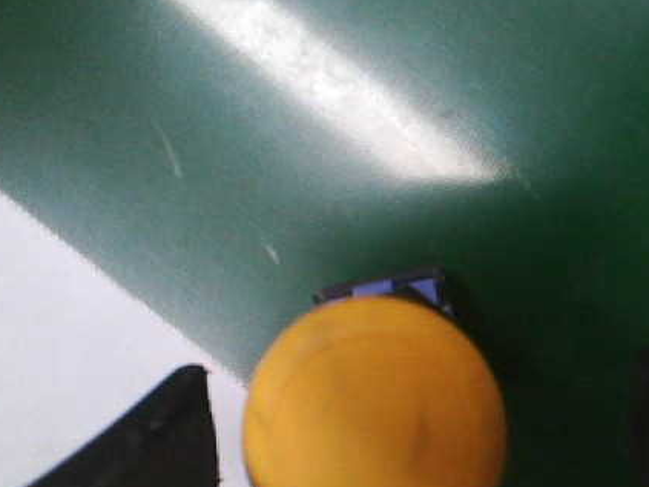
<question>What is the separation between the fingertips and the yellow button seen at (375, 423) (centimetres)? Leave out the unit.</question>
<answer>2.3</answer>
